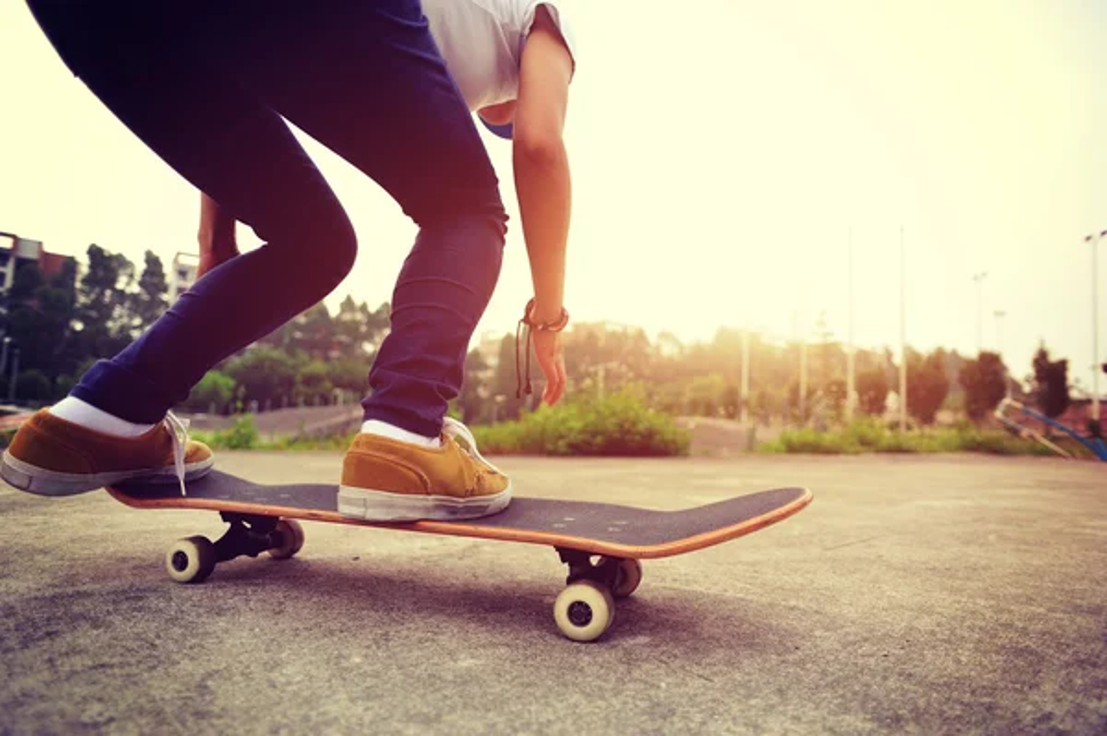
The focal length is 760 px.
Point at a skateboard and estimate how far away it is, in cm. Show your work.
Position in the image: (523, 521)
Edge pixels: (113, 493), (799, 510)
Size in the image = √((799 - 113)² + (510 - 493)²) = 686 px
Actual size ≈ 79.1 cm
Distance from the camera = focal length · actual size / size in the image = 760 · 79.1 / 686 = 87.6 cm
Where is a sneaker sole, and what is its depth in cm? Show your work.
Position in the image: (416, 506)
Edge pixels: (338, 504), (506, 506)
Size in the image = √((506 - 338)² + (506 - 504)²) = 168 px
Actual size ≈ 18.2 cm
Distance from the camera = focal length · actual size / size in the image = 760 · 18.2 / 168 = 82.3 cm
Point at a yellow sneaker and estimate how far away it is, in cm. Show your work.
Position in the image: (419, 480)
Edge pixels: (342, 480), (510, 480)
Size in the image = 510 - 342 = 168 px
Actual size ≈ 18.3 cm
Distance from the camera = focal length · actual size / size in the image = 760 · 18.3 / 168 = 82.8 cm
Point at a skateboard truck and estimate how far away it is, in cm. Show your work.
Position in the image: (233, 545)
Edge pixels: (166, 565), (299, 526)
Size in the image = √((299 - 166)² + (565 - 526)²) = 139 px
Actual size ≈ 18.2 cm
Distance from the camera = focal length · actual size / size in the image = 760 · 18.2 / 139 = 99.5 cm
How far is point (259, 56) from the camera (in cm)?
78.5
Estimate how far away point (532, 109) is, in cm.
86.9
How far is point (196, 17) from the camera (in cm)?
76.6
